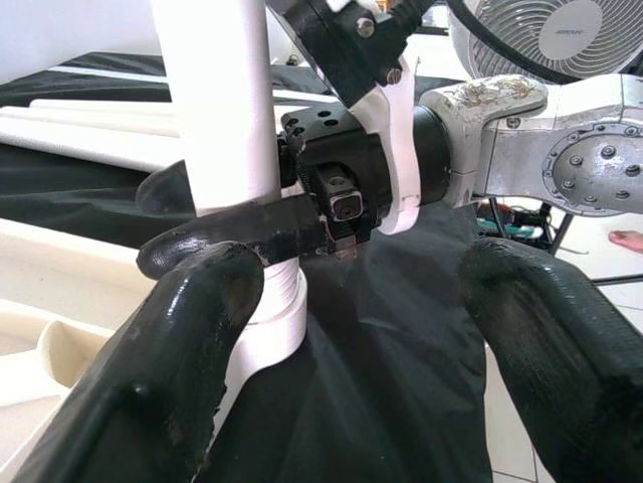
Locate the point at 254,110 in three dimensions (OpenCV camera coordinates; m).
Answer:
(-0.024, -0.045, 0.140)

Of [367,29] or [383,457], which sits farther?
[383,457]

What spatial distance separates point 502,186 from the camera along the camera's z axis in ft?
0.619

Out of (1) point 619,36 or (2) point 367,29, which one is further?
(1) point 619,36

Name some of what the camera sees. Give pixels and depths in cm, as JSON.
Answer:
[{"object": "fan", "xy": [573, 35], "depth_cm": 40.7}]

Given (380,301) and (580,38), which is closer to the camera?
(380,301)

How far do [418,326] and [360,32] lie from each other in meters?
0.187

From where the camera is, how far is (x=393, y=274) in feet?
0.982

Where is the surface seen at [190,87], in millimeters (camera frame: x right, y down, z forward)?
(-44, -51, 135)

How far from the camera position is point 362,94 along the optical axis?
0.457ft

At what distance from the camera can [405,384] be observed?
0.741ft

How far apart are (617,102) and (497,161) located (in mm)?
49

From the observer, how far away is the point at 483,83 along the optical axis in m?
0.187

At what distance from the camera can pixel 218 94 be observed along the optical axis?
135 millimetres

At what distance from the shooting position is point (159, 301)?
70mm

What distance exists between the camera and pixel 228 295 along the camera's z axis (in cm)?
8.2

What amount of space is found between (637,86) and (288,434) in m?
0.224

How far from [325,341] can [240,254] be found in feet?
0.555
